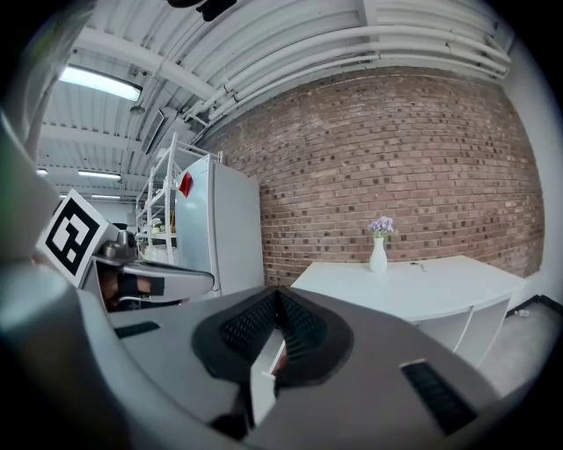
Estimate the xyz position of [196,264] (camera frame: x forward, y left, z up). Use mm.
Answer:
(789, 557, -286)

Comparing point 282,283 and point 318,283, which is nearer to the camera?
point 318,283

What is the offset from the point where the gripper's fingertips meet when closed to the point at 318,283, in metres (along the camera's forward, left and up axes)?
(0.538, -0.213, -0.266)

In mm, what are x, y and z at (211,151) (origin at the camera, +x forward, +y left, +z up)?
(1721, 1012, 1061)

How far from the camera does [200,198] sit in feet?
2.460

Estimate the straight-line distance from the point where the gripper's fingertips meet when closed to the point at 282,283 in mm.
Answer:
1183

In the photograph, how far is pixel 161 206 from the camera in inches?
58.59

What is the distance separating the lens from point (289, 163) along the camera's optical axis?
1129mm

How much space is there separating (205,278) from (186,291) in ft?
0.087

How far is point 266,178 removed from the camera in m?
1.244

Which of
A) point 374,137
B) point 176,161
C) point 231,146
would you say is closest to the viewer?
point 374,137

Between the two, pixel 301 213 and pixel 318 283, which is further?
pixel 301 213

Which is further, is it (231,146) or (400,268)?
(231,146)

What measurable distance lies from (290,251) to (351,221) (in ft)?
1.820

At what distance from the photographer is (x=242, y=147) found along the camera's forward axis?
1410mm

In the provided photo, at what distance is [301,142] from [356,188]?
62.4cm

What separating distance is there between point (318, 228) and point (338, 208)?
22.0cm

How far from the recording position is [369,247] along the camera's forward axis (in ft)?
2.755

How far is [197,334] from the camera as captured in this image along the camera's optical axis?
4.0cm

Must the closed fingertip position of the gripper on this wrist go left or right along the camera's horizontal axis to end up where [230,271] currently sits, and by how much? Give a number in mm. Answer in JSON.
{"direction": "left", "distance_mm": 323}

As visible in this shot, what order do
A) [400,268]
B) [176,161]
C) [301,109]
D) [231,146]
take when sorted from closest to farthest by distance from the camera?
1. [400,268]
2. [301,109]
3. [176,161]
4. [231,146]

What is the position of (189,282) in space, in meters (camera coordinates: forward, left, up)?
(0.118, 0.095, -0.064)

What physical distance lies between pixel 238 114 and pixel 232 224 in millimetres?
1605

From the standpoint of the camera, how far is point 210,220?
2.410 ft

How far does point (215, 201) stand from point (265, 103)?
140.3 cm

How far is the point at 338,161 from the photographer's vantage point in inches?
36.80

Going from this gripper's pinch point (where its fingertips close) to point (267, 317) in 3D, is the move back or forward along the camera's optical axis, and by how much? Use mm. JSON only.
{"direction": "back", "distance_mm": 21}
